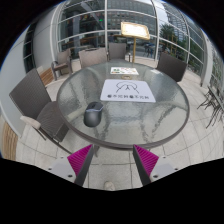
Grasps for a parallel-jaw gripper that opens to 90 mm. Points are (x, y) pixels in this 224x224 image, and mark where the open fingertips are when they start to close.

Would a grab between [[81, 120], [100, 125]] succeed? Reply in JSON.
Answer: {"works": false, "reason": "slips"}

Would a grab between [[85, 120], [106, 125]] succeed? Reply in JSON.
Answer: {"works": false, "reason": "finger_hits_object"}

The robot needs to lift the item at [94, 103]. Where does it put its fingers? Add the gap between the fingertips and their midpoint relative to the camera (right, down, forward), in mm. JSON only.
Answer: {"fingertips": [[83, 115], [103, 117]], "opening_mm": 82, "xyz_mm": [-72, 18, 328]}

